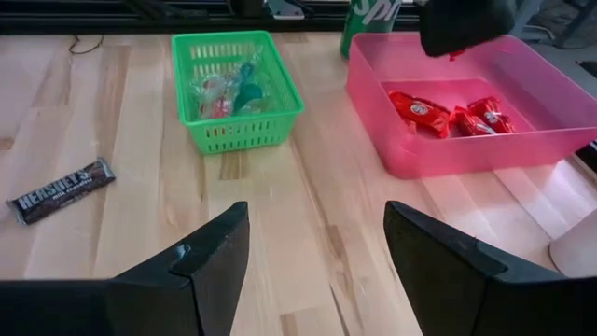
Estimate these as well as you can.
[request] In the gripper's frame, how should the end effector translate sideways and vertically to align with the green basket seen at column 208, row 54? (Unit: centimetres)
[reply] 12 centimetres left, then 5 centimetres up
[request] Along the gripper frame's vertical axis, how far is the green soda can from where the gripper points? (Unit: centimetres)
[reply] 10 centimetres up
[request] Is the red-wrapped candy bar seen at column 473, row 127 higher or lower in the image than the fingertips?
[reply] higher
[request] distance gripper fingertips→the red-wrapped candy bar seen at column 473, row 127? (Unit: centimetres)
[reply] 33 centimetres
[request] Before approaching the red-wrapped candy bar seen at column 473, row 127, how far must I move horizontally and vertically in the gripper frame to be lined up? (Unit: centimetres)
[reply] 20 centimetres right, then 3 centimetres down
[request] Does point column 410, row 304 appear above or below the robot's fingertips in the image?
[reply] below
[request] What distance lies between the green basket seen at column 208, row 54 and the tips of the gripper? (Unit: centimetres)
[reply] 32 centimetres
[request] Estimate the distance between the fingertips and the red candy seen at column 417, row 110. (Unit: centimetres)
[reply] 31 centimetres
